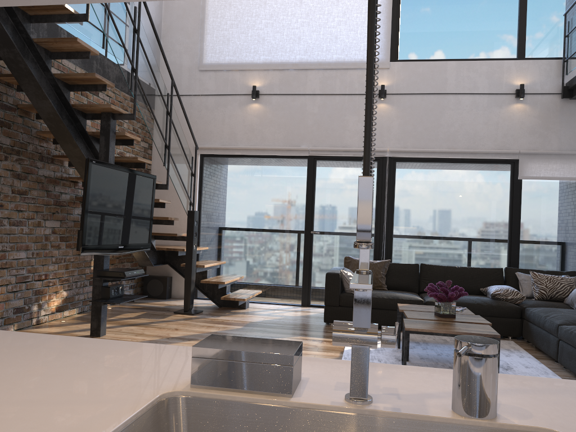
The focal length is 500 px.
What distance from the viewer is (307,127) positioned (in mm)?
6745

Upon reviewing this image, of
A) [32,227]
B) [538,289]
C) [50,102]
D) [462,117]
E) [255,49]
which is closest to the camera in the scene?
[50,102]

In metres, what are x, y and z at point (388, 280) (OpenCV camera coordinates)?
(1.21, 0.68, 6.00)

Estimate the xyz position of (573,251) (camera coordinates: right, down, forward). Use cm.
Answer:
(357, 35, 623)

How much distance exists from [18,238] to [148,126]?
157 centimetres

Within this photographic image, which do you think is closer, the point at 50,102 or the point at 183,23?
the point at 50,102

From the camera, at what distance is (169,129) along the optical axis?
5.24 m

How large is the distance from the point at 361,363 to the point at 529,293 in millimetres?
5287

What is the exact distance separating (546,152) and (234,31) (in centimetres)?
440

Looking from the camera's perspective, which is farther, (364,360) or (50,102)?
(50,102)

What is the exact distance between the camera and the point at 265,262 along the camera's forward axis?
6870 millimetres

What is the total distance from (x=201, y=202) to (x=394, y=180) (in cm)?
267

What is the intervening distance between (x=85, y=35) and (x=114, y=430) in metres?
5.74

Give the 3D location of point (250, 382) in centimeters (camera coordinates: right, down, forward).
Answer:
(-7, 30, 95)

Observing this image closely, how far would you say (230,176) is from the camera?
6984 millimetres

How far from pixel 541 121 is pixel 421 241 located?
82.6 inches

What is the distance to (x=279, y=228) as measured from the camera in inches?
270

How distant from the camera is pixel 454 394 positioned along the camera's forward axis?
0.90 metres

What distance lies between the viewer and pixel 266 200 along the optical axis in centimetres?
689

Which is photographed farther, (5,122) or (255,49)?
(255,49)

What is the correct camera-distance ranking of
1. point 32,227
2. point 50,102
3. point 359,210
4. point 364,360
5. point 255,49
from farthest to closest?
point 255,49, point 32,227, point 50,102, point 364,360, point 359,210

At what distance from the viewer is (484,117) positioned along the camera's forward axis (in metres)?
6.36

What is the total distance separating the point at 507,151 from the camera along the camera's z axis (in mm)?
6261
